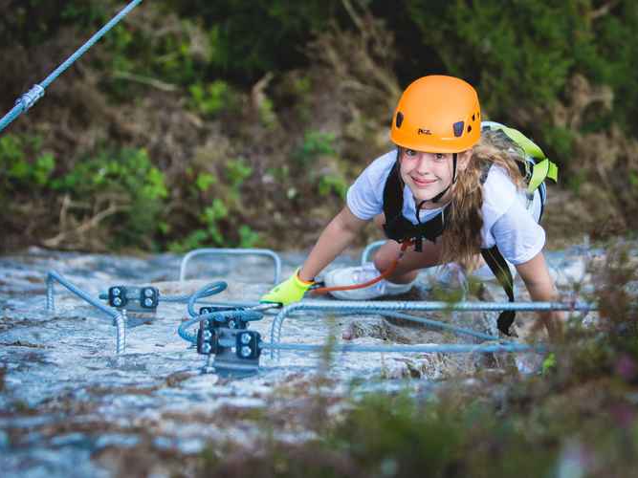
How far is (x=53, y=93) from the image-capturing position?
8226 mm

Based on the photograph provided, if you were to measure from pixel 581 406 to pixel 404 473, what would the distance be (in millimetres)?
666

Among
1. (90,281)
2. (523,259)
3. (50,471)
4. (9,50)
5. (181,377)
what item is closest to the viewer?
(50,471)

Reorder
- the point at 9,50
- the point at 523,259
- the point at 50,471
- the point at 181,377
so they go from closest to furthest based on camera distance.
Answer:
the point at 50,471 → the point at 181,377 → the point at 523,259 → the point at 9,50

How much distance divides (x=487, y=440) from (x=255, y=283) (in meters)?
3.80

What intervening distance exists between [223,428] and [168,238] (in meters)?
5.58

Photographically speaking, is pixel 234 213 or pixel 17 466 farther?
pixel 234 213

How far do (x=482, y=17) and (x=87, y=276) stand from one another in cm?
443

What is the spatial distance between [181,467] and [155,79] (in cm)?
705

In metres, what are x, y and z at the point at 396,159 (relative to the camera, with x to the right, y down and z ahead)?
(0.41, -0.42, 4.36)

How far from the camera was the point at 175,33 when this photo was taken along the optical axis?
9061 millimetres

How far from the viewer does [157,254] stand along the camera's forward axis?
25.1 ft

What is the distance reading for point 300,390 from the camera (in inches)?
120

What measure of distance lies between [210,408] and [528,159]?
2.32m

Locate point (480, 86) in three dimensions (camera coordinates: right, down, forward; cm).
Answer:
(161, -152, 827)

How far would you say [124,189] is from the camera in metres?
7.97

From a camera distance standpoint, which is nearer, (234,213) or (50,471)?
(50,471)

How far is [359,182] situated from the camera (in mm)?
4451

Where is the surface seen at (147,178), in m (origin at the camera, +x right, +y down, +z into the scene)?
(-1.67, -0.59, 8.11)

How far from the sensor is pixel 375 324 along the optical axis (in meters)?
4.65

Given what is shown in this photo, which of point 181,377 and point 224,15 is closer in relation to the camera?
point 181,377

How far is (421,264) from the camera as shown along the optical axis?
5065mm

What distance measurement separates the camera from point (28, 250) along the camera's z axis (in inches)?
282
